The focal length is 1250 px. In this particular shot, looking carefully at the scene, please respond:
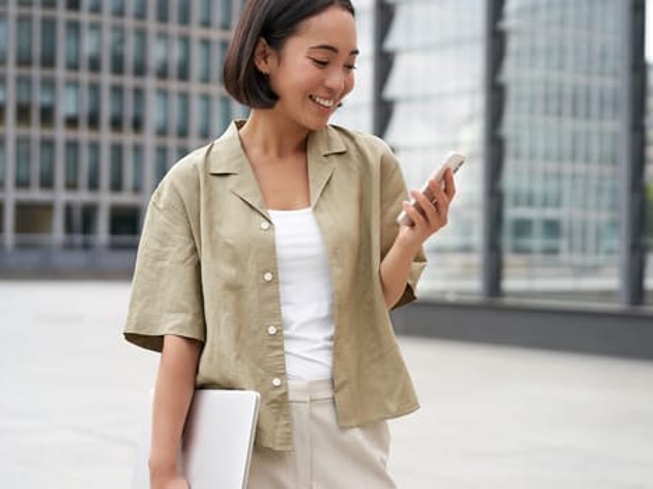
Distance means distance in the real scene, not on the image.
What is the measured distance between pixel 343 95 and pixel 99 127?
65242 millimetres

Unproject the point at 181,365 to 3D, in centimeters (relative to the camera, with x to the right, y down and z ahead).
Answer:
(-24, 20, 212)

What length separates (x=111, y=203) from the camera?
66.4m

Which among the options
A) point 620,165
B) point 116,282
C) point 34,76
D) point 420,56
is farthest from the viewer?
point 34,76

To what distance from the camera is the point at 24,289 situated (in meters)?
35.0

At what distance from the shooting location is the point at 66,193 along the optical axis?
65.1 meters

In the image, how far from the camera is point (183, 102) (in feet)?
226

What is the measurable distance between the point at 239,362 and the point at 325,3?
0.62 m

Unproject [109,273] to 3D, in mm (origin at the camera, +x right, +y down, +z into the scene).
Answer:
(-8066, 1067, 46910)

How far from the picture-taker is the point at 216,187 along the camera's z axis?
2.14 m

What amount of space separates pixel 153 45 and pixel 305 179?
66.8 m

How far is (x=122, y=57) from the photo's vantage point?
6651cm

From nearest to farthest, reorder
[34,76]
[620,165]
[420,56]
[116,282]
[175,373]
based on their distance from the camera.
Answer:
[175,373], [620,165], [420,56], [116,282], [34,76]

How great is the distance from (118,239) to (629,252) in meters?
48.9

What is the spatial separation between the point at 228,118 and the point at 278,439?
69715 millimetres

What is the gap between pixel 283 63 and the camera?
2.12m

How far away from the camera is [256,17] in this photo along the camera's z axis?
6.98 feet

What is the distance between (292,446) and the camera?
7.02 ft

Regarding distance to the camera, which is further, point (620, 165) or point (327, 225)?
point (620, 165)

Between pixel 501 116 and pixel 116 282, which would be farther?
pixel 116 282

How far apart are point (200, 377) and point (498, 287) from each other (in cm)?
1546

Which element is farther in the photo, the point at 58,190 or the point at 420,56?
the point at 58,190

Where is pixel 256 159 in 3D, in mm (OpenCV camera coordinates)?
(-122, -148, 2199)
